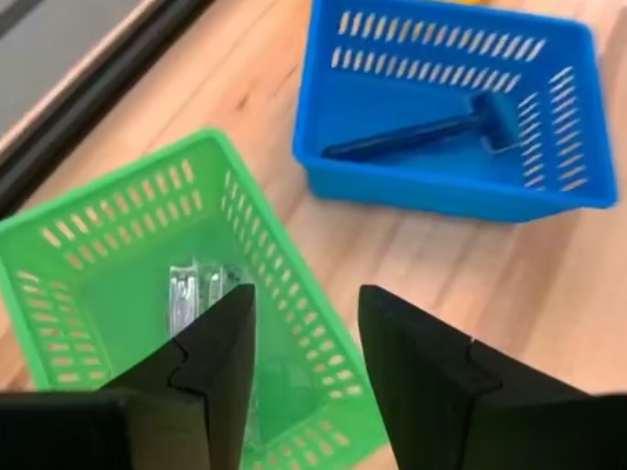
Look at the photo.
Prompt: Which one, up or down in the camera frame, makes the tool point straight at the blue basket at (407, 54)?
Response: up

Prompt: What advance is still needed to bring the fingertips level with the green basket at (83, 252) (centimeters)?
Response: 10.5

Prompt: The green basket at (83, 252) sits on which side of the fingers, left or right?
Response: left

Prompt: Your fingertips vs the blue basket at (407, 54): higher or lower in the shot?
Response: lower

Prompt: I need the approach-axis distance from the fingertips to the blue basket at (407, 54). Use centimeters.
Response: 19.3

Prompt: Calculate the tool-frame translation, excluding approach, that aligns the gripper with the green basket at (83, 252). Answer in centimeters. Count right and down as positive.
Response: -10.2, 2.9

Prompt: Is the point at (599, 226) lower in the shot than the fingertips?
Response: no

